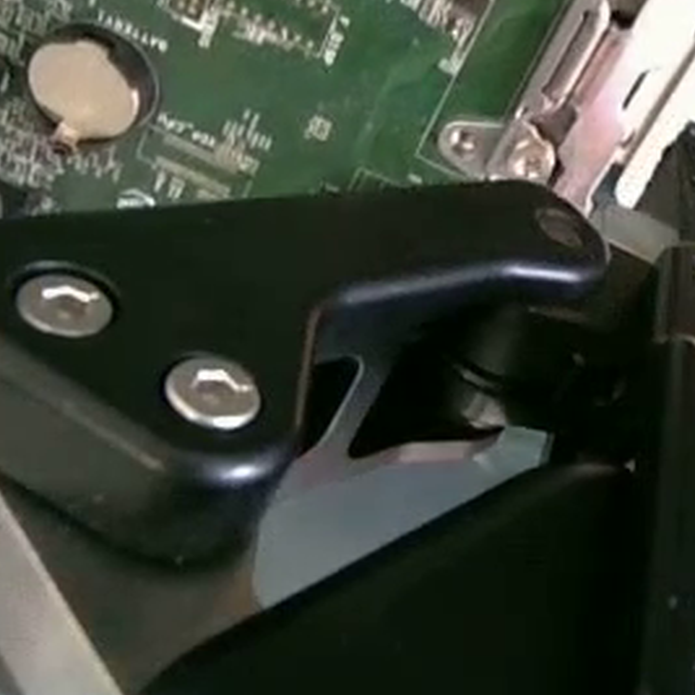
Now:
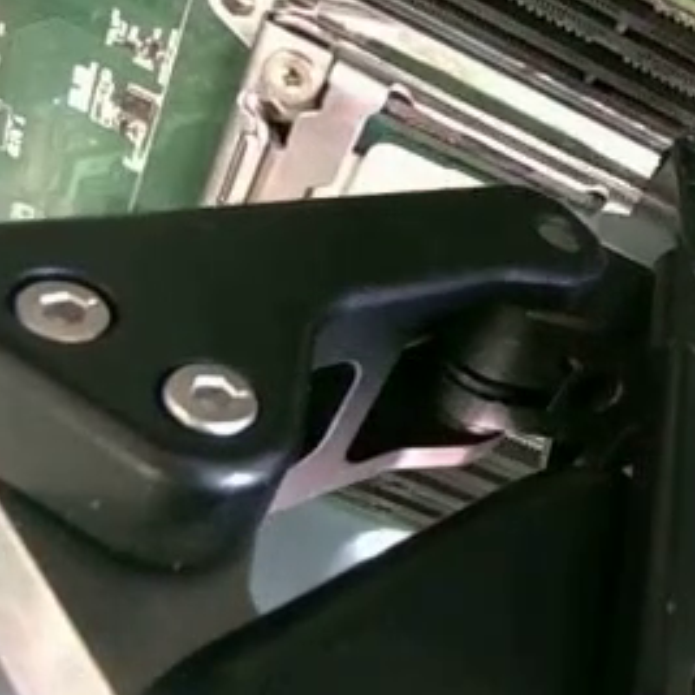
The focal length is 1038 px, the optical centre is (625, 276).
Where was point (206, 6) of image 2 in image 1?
out of view
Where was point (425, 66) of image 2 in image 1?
out of view
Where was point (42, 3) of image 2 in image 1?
out of view
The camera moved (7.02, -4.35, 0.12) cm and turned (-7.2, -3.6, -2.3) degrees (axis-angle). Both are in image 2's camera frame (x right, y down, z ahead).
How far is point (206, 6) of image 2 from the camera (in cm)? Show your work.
Same point in image 1: out of view, so can't triangulate
Depth ≈ 16.3 cm
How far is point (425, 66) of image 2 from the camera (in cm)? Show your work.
Same point in image 1: out of view, so can't triangulate
Depth ≈ 16.6 cm
